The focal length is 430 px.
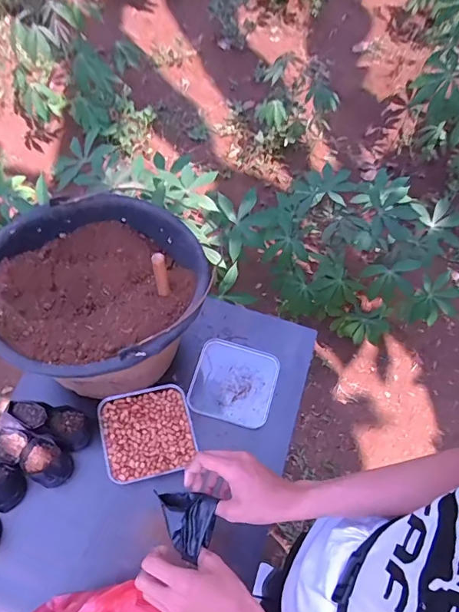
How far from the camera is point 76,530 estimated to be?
63.2 cm

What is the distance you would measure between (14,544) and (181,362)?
1.336 feet

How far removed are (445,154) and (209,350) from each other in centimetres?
192.9

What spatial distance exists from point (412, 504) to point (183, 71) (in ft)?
7.592

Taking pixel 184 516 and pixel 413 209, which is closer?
pixel 184 516

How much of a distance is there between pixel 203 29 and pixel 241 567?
7.901 ft

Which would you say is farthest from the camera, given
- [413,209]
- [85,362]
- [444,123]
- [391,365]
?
[444,123]

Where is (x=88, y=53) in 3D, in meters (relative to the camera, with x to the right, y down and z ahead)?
(-0.516, -0.887, 1.775)

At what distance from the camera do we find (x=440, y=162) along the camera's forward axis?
232.7 centimetres

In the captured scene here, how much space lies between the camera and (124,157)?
1979mm

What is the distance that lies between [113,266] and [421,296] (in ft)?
3.813

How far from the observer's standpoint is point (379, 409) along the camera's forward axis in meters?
1.586

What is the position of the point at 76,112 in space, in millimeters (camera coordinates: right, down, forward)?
(-607, -728, 1873)

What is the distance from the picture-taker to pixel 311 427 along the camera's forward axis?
4.927 feet

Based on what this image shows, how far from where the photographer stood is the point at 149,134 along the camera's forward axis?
6.685ft

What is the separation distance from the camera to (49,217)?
677 millimetres

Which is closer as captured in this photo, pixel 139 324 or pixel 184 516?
pixel 184 516

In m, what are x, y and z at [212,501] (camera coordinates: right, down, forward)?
(-0.021, 0.243, 0.486)

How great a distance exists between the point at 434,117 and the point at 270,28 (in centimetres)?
103.7

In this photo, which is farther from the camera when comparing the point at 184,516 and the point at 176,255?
the point at 176,255

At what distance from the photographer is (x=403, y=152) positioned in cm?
229.6

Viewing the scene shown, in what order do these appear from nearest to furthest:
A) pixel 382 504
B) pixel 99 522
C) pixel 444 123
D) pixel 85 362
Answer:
pixel 382 504
pixel 85 362
pixel 99 522
pixel 444 123

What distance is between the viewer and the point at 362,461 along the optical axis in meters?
1.460
